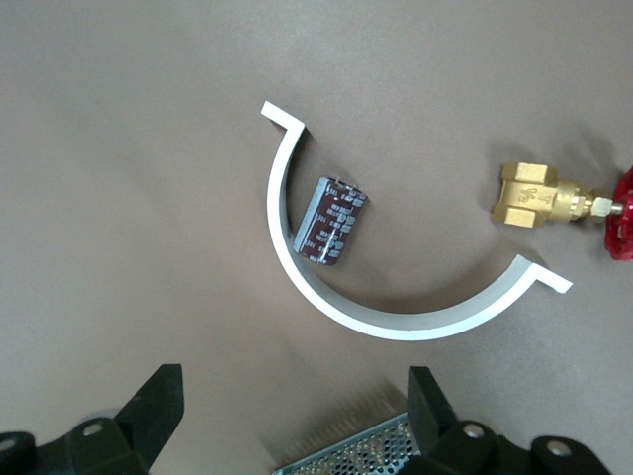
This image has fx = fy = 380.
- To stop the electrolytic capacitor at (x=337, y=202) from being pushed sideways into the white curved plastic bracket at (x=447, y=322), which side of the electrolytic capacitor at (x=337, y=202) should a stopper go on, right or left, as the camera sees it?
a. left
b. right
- b
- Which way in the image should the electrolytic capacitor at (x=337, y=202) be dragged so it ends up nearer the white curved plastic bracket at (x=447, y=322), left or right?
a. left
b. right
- b
